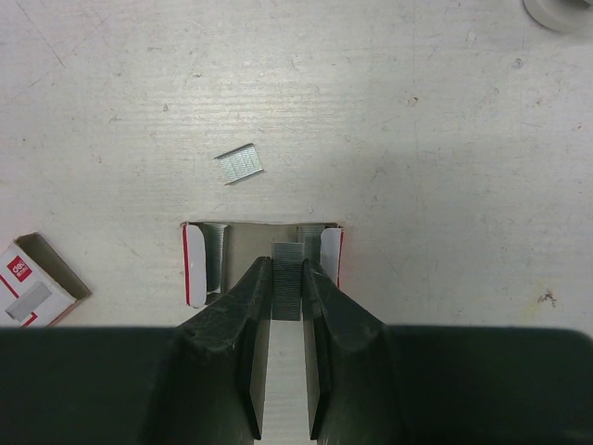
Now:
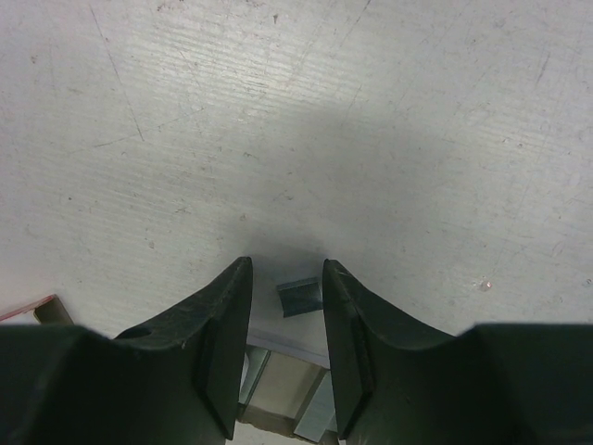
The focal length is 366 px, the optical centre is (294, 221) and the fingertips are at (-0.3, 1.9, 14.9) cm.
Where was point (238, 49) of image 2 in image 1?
out of view
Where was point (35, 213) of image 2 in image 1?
[1, 162]
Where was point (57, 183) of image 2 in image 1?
[10, 129]
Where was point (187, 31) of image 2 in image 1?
out of view
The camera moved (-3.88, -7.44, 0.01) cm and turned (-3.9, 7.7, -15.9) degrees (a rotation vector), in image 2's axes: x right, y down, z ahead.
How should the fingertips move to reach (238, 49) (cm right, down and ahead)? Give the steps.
Match in image 1: out of view, so can't triangulate
Estimated depth: about 13.1 cm
Right of the camera = (x - centre x) * depth / focal length = (238 - 294) * 13.1 / 366 = -2.0 cm
Down from the camera = (y - centre y) * depth / focal length = (49 - 221) * 13.1 / 366 = -6.2 cm
From the fingertips = (right, down, depth) - fingertips = (-2.0, -6.2, 13.1) - (-0.3, 1.9, 14.9) = (-1.7, -8.1, -1.8) cm
If I closed now, would that point be between the fingertips? no
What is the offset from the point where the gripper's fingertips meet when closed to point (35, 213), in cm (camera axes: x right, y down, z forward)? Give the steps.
Match in image 1: (1, 162)
Lens distortion: small
Without the rotation = (1, 162) rotated by (3.9, -7.7, 15.9) degrees = (-61, 29)
Disparity in y = 29 - 213 = -184 px
Pixels from centre = 29 - 221 = -192 px
Depth = (focal length * move down - pixels from centre * move ahead) / disparity = (366 * (-7.44) - (-192) * 0.01) / (-184) = (-2723.04 - (-1.92)) / (-184) = -2721.12 / (-184) = 14.8 cm
Right of the camera = (x - centre x) * depth / focal length = (35 - 294) * 14.8 / 366 = -10.5 cm
Down from the camera = (y - centre y) * depth / focal length = (213 - 221) * 14.8 / 366 = -0.3 cm
From the fingertips = (right, down, depth) - fingertips = (-10.5, -0.3, 14.8) - (-0.3, 1.9, 14.9) = (-10.2, -2.2, -0.1) cm
If I closed now, would that point be between the fingertips? no
